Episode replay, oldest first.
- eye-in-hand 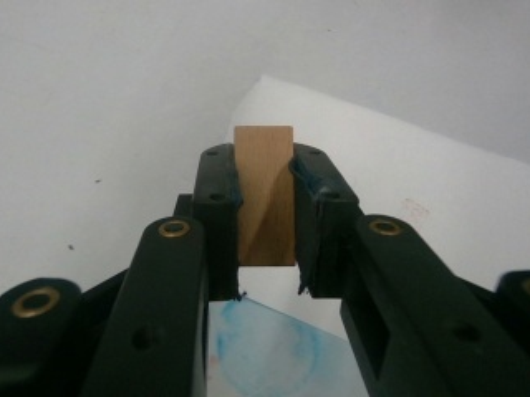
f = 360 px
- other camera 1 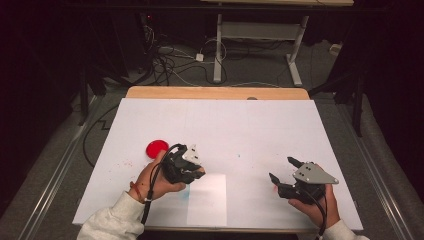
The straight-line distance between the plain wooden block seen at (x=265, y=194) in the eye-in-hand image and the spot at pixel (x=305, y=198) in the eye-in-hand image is 1.5 centimetres.
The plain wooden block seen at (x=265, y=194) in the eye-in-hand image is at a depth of 10.1 centimetres.
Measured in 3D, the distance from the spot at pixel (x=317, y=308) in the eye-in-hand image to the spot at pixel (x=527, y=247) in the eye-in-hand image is 10.1 centimetres.
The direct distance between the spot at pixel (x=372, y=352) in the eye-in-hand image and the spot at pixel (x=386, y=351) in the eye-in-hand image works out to 0.9 centimetres.
